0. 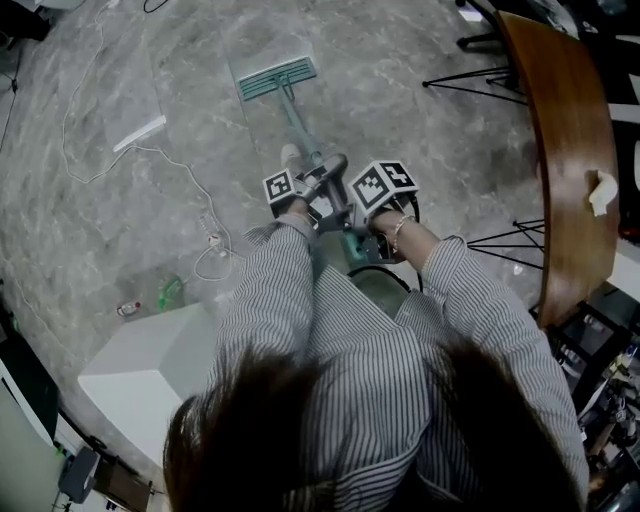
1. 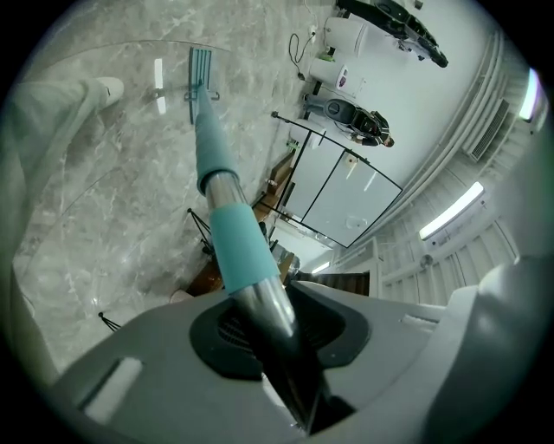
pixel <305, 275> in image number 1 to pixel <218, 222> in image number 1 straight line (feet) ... 13.5
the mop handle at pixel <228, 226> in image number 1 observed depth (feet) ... 0.3
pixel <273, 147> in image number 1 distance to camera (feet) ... 5.4
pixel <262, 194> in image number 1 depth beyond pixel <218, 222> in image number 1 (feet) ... 7.4
